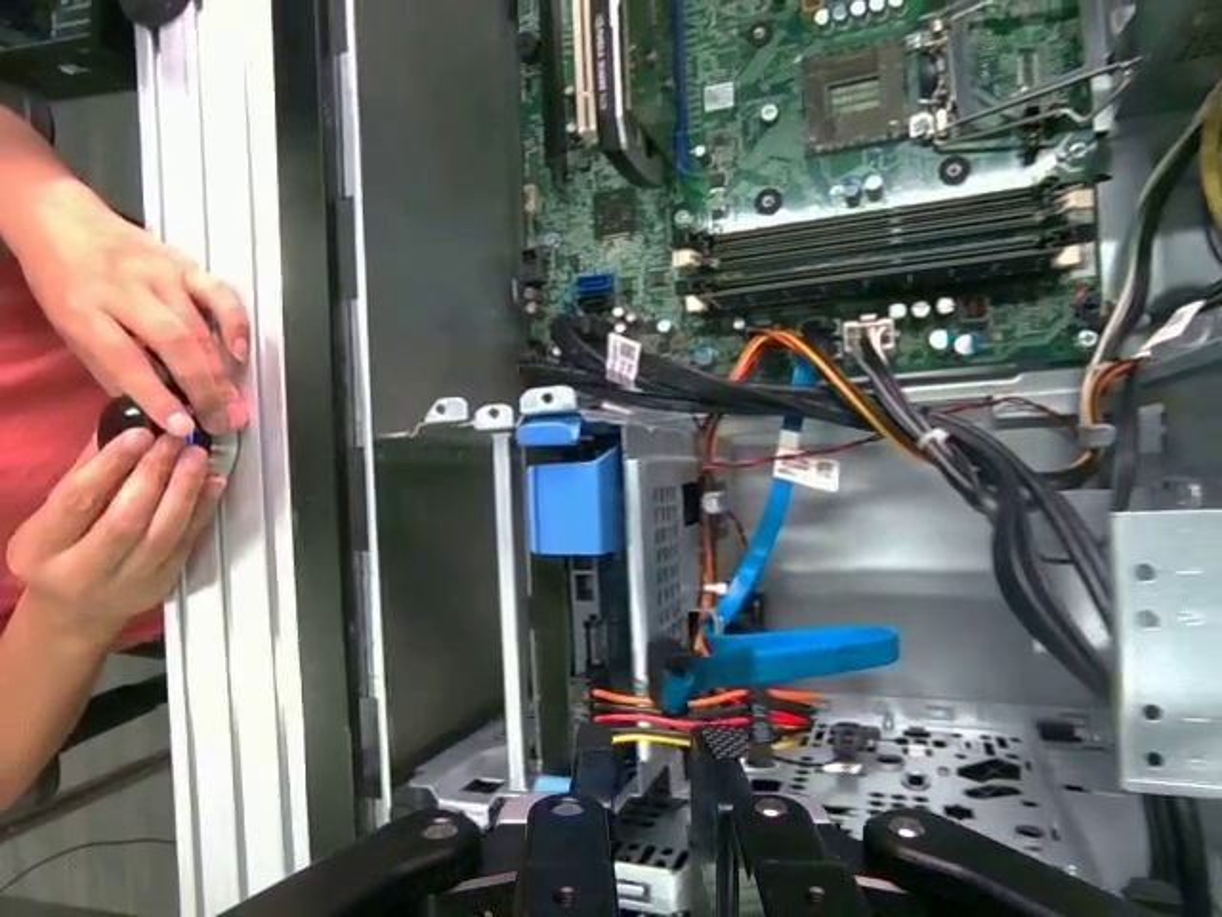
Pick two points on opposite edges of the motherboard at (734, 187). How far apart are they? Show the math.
Real size ≈ 24.2 cm
Opposite edges: (526, 187), (1093, 187)
Size in the image = 1093 - 526 = 567 px
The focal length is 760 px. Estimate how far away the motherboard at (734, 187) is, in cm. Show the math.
Distance from the camera = focal length * real size / size in the image = 760 * 24.2 / 567 = 32.4 cm
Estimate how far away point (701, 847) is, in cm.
12.3
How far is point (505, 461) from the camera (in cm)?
22.7
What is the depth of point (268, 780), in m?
0.47
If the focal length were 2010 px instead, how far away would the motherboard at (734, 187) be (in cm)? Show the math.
Distance from the camera = focal length * real size / size in the image = 2010 * 24.2 / 567 = 85.8 cm
